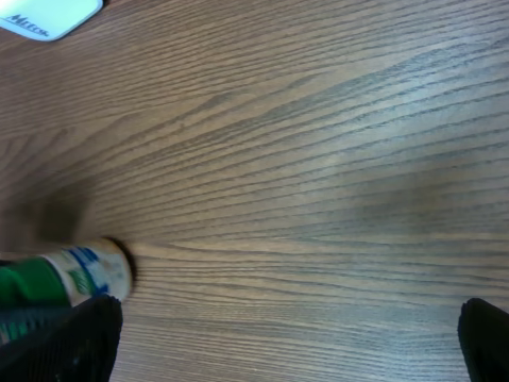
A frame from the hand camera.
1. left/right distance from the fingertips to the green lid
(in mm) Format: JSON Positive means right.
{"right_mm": -199}
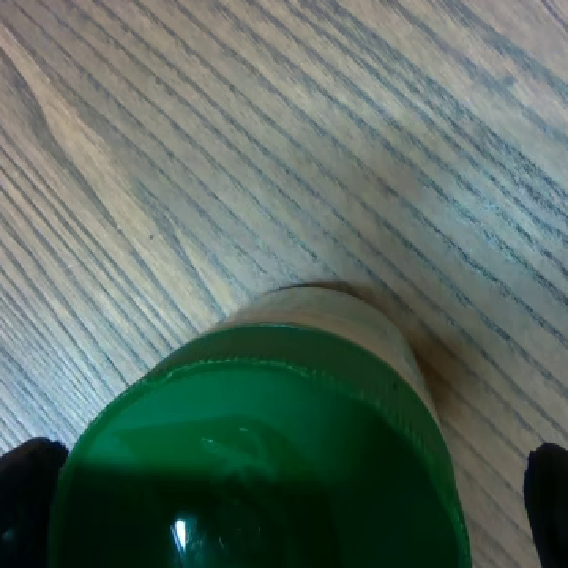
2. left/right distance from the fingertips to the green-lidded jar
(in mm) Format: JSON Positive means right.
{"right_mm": -5}
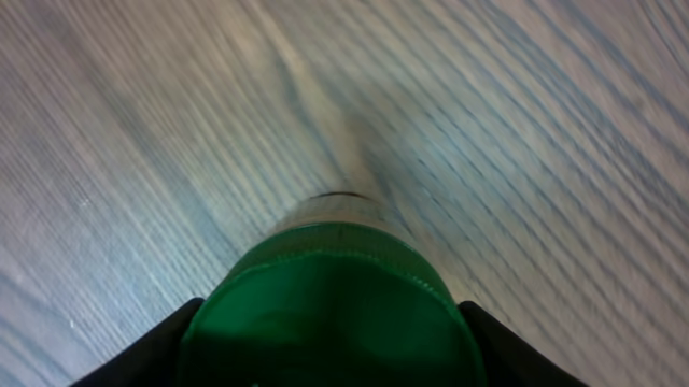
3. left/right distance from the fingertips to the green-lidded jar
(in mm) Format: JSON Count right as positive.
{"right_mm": -2}
